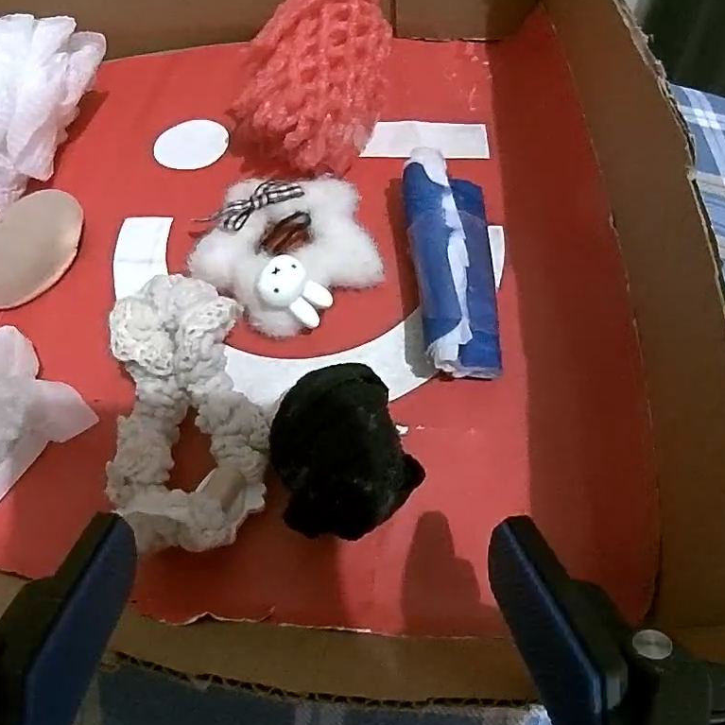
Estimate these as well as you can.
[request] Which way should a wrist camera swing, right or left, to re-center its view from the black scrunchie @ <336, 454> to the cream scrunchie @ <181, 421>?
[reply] left
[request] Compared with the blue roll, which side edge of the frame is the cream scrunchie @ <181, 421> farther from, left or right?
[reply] right
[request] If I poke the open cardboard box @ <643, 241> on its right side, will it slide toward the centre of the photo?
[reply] yes
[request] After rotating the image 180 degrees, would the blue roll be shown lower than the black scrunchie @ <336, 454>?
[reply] yes
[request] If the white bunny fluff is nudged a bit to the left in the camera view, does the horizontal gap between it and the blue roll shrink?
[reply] no
